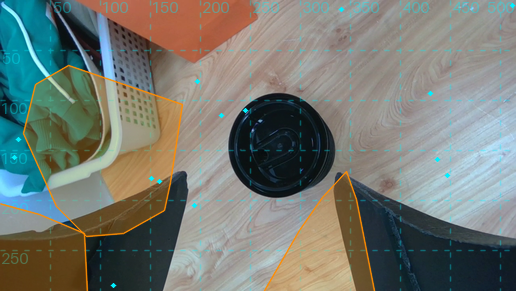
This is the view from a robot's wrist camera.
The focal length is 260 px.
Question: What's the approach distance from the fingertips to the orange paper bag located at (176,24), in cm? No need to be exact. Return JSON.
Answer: {"value_cm": 21}

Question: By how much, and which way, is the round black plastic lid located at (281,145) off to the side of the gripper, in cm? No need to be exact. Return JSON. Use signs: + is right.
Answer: {"right_cm": 2}

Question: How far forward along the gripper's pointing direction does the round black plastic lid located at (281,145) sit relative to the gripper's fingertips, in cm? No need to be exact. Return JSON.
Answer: {"value_cm": 8}

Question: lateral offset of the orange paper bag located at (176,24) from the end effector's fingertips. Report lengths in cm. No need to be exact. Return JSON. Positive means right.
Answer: {"right_cm": -10}

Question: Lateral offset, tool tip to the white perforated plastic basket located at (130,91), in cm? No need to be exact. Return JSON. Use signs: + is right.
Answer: {"right_cm": -17}

